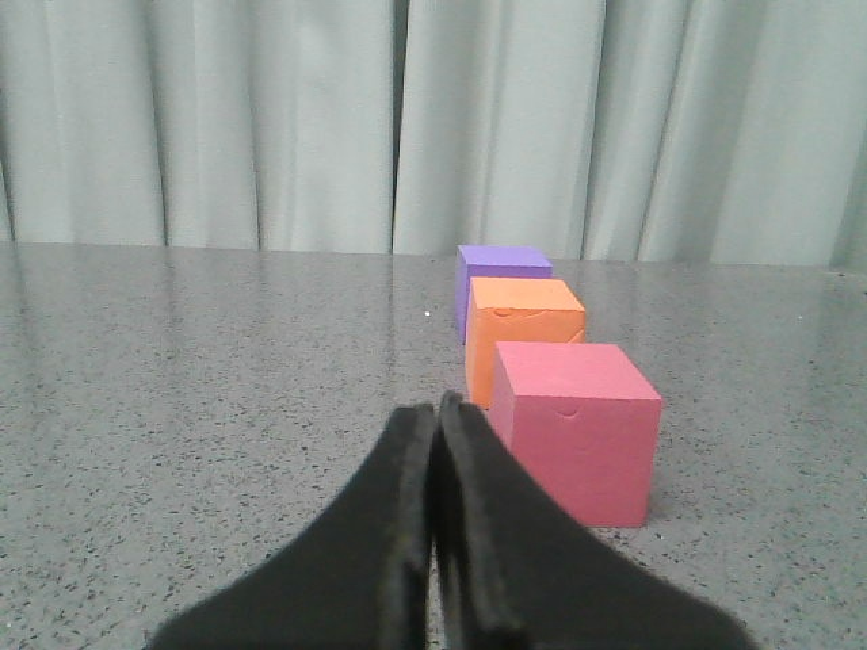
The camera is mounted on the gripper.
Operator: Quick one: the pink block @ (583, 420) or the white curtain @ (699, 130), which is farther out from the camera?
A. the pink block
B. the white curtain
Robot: B
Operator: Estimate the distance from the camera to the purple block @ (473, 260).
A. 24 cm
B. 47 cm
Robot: B
